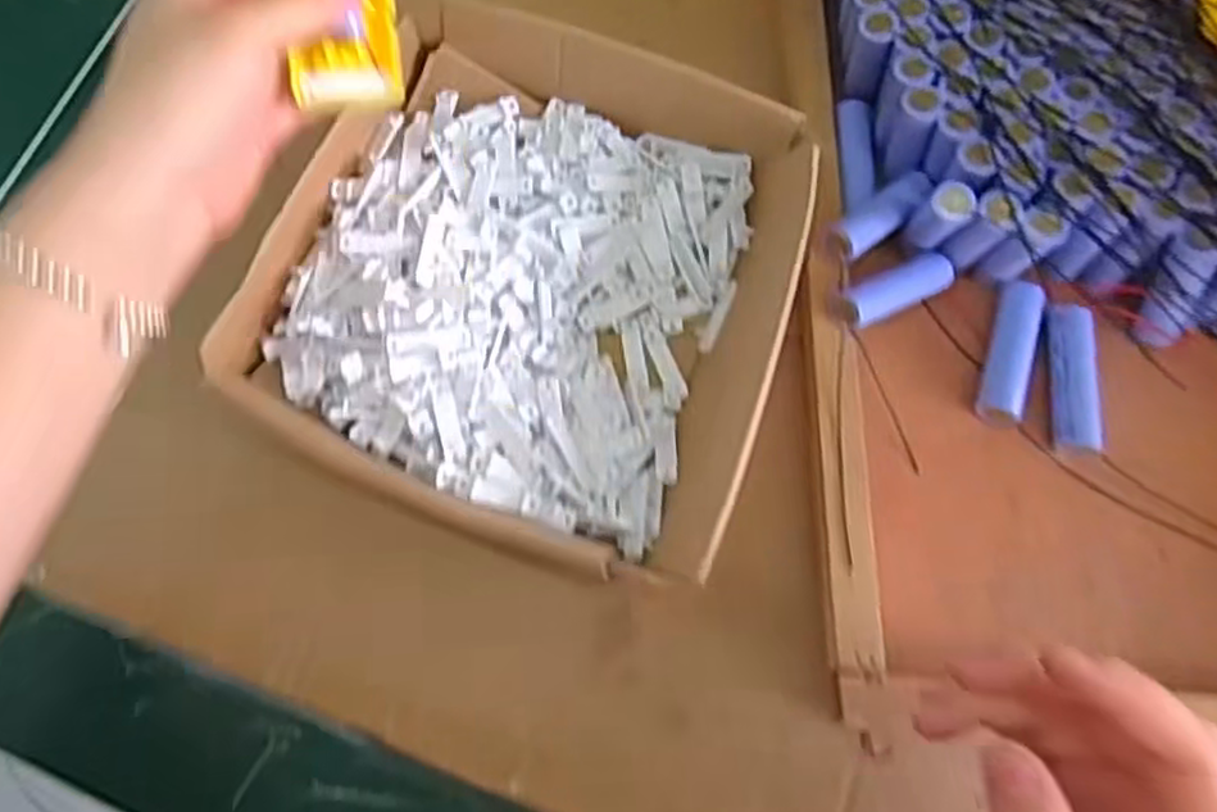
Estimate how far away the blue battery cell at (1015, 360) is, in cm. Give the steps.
Edge pixels: (1027, 280), (996, 418)
Actual size ≈ 6.5 cm
Size in the image = √((1027 − 996)² + (418 − 280)²) = 141 px
Focal length ≈ 880 px
Distance from the camera = focal length × actual size / size in the image = 880 × 6.5 / 141 = 40.6 cm
